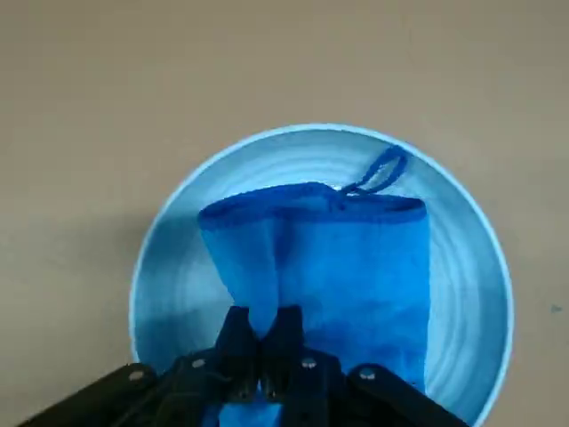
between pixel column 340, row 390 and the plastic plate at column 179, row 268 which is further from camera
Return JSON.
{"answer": "plastic plate at column 179, row 268"}

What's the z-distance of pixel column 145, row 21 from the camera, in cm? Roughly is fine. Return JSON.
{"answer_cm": 21}

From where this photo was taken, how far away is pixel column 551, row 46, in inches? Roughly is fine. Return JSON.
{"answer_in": 8}

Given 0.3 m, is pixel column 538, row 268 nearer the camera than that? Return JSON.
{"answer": true}

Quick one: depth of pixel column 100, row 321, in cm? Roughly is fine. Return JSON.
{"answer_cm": 21}

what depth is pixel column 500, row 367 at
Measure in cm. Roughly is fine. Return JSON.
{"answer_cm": 17}

